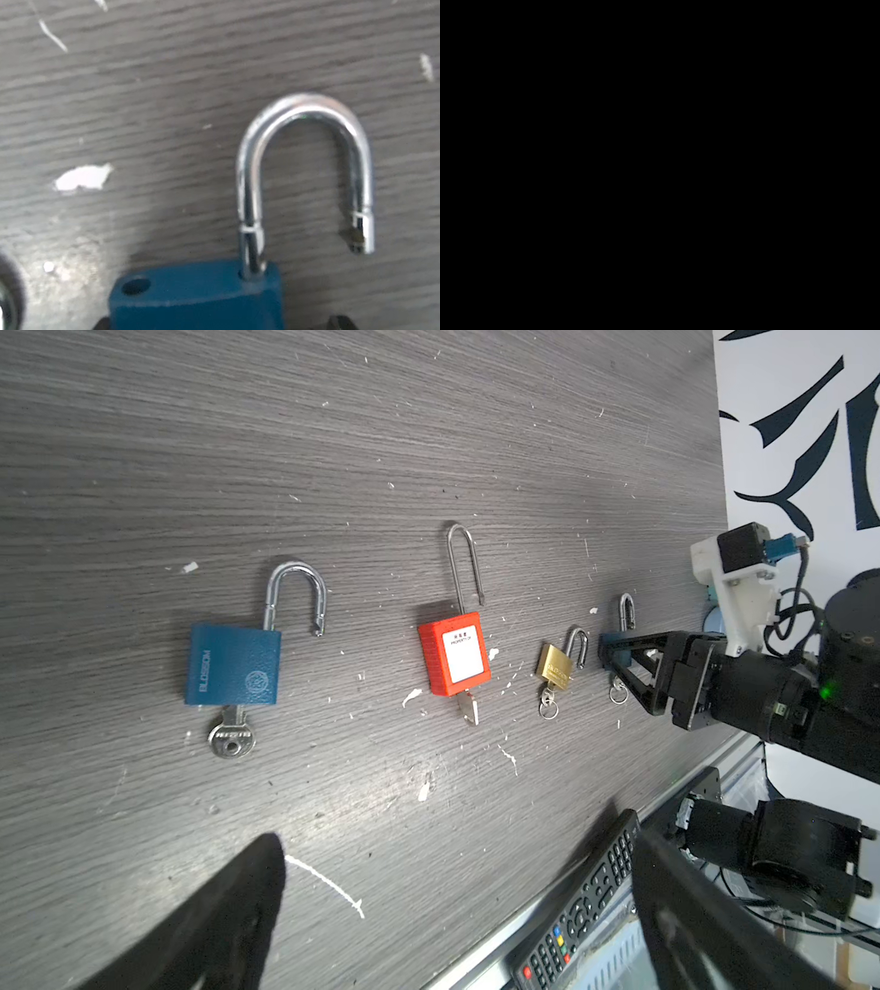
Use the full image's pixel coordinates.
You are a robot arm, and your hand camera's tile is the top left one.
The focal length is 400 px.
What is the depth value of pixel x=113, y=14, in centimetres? 8.4 cm.
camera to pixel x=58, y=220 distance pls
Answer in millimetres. 97 mm.
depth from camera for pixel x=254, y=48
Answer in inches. 3.4 in.
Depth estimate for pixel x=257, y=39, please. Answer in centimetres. 8.6 cm.
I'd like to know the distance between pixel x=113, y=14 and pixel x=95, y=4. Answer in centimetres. 0.4 cm.
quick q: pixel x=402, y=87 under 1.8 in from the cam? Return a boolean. False
